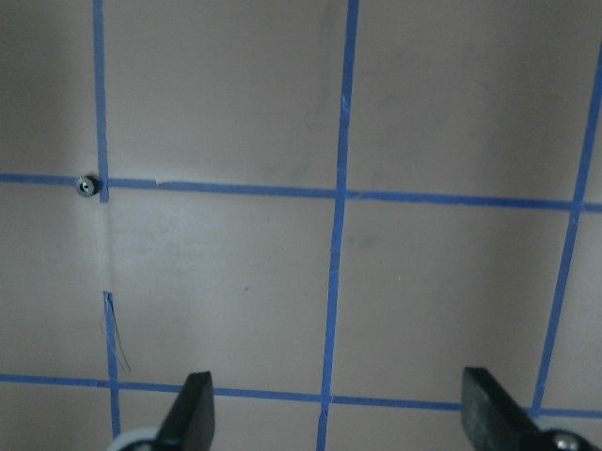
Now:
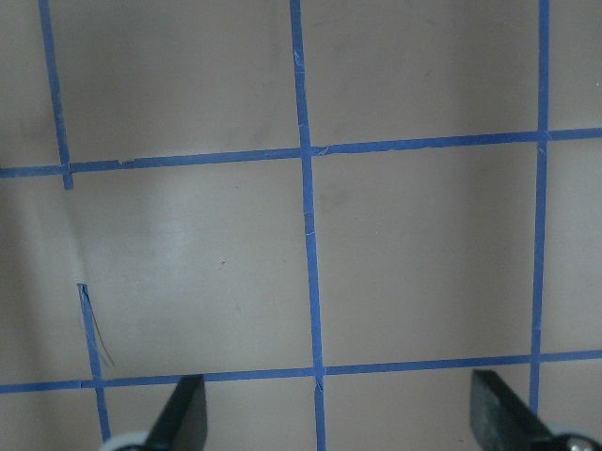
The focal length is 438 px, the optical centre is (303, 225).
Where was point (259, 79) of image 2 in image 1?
[303, 118]
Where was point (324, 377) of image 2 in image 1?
[330, 404]
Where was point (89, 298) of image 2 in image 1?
[113, 306]
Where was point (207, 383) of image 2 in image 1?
[216, 397]
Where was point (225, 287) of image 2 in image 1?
[245, 311]
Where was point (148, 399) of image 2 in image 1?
[159, 405]
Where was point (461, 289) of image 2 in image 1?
[473, 341]
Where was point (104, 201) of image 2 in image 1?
[138, 218]
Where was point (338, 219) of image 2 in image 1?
[363, 261]
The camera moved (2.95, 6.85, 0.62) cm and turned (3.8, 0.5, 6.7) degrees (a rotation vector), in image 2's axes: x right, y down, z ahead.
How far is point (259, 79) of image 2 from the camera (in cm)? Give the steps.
Same point in image 1: (303, 118)
Lens distortion: small
Without the rotation = (303, 118) rotated by (-3.8, -0.5, -6.7) degrees = (289, 149)
Parallax in y = 149 - 79 = 70 px
Pixels from centre = 149 - 225 = -76 px
Depth = (focal length * move down - pixels from centre * move ahead) / parallax = (438 * 6.85 - (-76) * 0.62) / 70 = (3000.3 - (-47.12)) / 70 = 3047.42 / 70 = 43.5 cm
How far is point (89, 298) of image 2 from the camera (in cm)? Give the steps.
Same point in image 1: (113, 306)
Lens distortion: small
Without the rotation = (113, 306) rotated by (-3.8, -0.5, -6.7) degrees = (118, 359)
Parallax in y = 359 - 298 = 61 px
Pixels from centre = 359 - 225 = 134 px
Depth = (focal length * move down - pixels from centre * move ahead) / parallax = (438 * 6.85 - 134 * 0.62) / 61 = (3000.3 - 83.08) / 61 = 2917.22 / 61 = 47.8 cm
